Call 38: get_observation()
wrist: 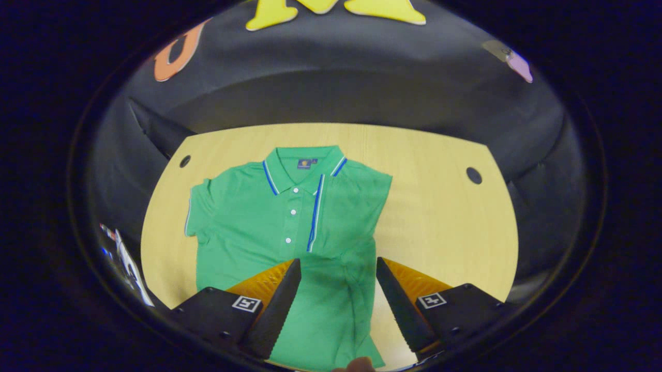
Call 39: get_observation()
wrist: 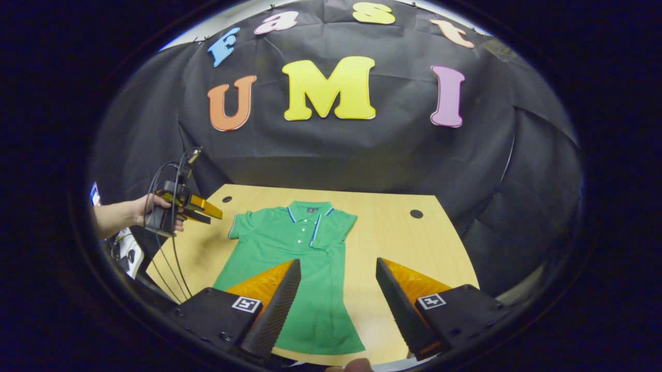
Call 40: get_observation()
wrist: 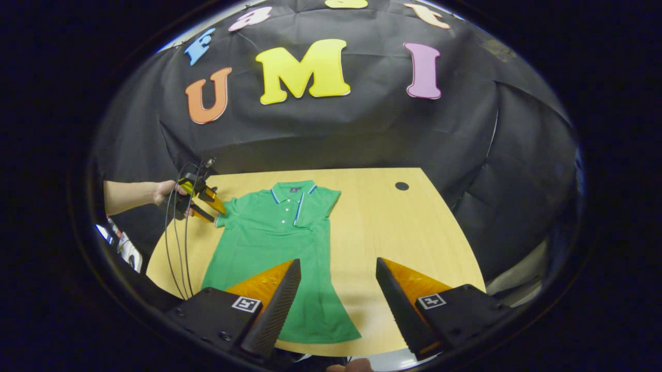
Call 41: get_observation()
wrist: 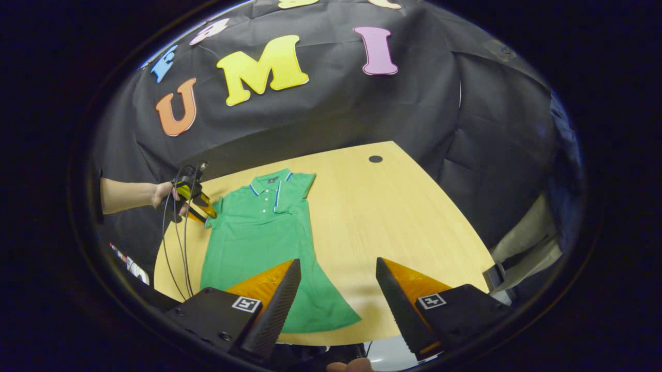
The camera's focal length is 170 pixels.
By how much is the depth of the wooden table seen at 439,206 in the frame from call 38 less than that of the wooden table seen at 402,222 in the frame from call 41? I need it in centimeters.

10.1

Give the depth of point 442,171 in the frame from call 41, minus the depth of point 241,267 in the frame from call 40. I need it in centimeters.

46.2

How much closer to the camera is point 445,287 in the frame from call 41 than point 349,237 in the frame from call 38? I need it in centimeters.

17.0

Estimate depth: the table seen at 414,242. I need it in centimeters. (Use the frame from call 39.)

44.8

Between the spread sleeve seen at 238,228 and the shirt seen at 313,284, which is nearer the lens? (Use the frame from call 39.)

shirt

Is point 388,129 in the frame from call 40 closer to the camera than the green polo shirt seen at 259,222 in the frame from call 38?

nope

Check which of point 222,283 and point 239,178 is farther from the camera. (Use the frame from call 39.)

point 239,178

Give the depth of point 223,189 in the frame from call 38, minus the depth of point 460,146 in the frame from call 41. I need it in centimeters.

-30.4

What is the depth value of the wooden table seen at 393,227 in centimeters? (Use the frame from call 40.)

43.6

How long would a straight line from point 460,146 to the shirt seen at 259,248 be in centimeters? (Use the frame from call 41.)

96.0

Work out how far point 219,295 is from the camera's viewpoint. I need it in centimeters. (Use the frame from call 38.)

6.0

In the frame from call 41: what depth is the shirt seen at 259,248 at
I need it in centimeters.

37.0

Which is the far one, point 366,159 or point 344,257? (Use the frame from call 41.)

point 366,159

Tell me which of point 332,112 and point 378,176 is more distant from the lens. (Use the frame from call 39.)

point 378,176

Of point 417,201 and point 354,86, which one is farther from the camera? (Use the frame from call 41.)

point 354,86

